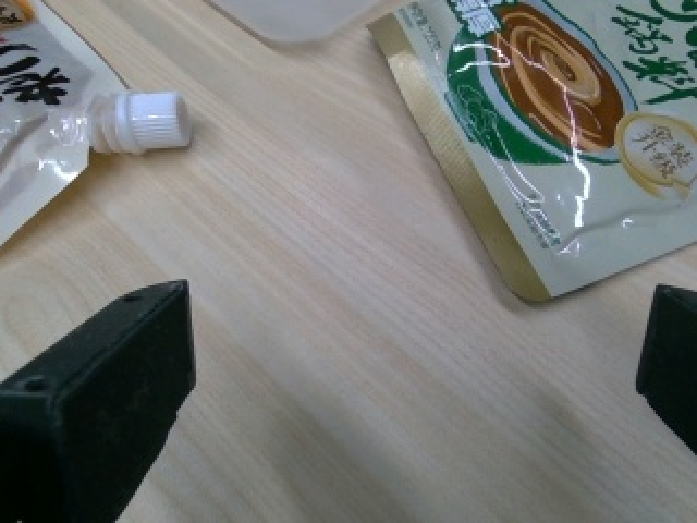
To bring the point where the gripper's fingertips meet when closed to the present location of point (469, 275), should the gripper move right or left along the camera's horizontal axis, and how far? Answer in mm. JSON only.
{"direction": "right", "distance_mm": 21}

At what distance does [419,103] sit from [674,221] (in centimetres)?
8.4

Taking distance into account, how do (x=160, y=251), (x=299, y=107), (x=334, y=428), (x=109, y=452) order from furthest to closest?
1. (x=299, y=107)
2. (x=160, y=251)
3. (x=334, y=428)
4. (x=109, y=452)

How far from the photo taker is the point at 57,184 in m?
0.144

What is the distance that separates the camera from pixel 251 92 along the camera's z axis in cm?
17.2

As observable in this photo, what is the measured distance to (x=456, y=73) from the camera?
0.153m

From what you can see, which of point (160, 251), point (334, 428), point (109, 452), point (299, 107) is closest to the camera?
point (109, 452)

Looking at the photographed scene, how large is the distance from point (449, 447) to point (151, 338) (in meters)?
0.073

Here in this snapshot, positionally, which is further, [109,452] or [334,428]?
[334,428]

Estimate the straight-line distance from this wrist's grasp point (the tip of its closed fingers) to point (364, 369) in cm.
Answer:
2.3

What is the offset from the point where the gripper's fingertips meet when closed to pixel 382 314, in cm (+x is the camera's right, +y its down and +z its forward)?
(-0.4, 0.6, 1.6)

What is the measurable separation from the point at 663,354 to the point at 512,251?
0.055 metres

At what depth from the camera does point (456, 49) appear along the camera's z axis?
156 mm

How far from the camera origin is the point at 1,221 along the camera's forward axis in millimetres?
142

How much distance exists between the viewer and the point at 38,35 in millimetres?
177

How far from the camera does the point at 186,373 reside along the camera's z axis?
0.286 ft

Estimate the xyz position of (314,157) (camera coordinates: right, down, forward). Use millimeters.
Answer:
(-11, -34, 156)

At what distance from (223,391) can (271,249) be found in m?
0.042

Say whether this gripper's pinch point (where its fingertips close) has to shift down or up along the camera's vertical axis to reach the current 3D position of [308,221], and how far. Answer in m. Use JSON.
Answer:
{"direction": "up", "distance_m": 0.021}

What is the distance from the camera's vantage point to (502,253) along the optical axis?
0.131 meters

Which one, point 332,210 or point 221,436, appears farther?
point 332,210

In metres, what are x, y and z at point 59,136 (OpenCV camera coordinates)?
(-0.088, -0.038, 0.147)

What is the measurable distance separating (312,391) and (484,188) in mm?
76

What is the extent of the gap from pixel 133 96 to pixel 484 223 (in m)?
0.114

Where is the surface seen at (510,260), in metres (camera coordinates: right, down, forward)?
(0.045, 0.000, 0.130)

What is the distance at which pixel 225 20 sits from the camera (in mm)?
193

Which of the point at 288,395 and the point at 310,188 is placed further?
the point at 310,188
